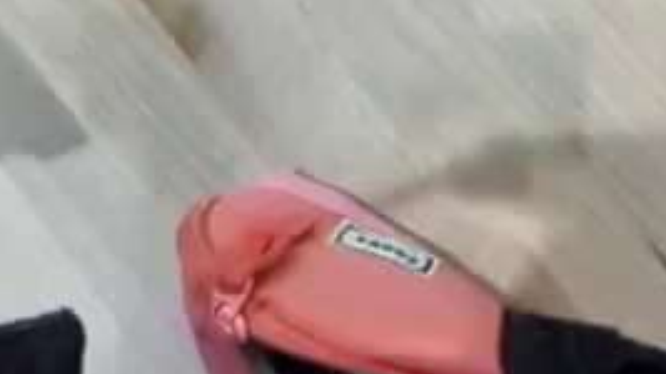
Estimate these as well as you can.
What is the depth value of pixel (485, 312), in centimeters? 28.6
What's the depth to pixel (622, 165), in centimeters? 33.3
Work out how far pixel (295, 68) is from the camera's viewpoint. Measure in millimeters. 356
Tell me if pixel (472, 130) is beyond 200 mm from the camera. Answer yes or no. yes
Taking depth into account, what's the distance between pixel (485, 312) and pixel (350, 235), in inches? 2.1
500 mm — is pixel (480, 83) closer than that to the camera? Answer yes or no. yes
